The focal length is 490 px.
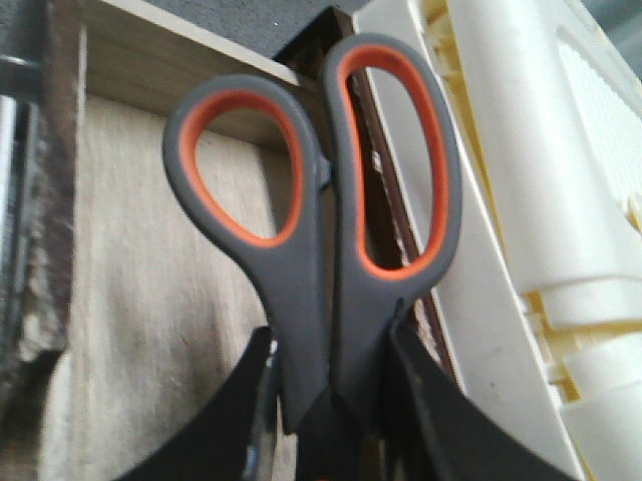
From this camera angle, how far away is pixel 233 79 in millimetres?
112

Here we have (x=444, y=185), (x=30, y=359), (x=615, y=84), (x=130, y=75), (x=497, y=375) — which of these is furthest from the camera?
(x=615, y=84)

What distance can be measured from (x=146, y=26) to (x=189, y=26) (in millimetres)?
19

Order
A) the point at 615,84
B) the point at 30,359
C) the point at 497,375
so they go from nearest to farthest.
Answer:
the point at 30,359 → the point at 497,375 → the point at 615,84

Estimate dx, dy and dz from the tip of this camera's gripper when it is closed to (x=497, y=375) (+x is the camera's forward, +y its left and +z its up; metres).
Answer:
(0.039, -0.054, -0.014)

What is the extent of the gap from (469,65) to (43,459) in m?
0.176

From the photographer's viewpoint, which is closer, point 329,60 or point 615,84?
point 329,60

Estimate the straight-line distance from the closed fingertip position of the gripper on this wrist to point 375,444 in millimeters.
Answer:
26

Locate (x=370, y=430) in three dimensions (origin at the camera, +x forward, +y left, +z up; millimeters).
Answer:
(104, -10, -42)

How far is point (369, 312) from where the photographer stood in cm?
10.6

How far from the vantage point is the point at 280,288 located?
0.345ft

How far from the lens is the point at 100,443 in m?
0.159

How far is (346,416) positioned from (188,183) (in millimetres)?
60

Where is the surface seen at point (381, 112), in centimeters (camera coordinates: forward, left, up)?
(20.6, -2.4, 4.9)

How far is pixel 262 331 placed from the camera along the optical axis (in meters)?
0.112

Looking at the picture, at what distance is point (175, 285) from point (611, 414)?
0.155m

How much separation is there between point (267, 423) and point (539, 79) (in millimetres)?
144

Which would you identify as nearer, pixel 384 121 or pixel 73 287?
pixel 73 287

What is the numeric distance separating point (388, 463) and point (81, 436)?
10.7 cm

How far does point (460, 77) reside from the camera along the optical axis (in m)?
0.188

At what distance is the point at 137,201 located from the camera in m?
0.203

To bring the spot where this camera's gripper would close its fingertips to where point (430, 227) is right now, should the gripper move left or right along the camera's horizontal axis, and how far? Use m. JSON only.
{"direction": "right", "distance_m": 0.025}

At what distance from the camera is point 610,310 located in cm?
14.5

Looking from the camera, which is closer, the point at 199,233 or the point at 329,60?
the point at 329,60

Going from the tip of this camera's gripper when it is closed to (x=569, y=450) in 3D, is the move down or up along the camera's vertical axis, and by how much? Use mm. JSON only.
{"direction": "down", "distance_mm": 30}

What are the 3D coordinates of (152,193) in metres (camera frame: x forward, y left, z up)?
(0.210, 0.073, 0.015)

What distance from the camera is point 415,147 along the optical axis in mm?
191
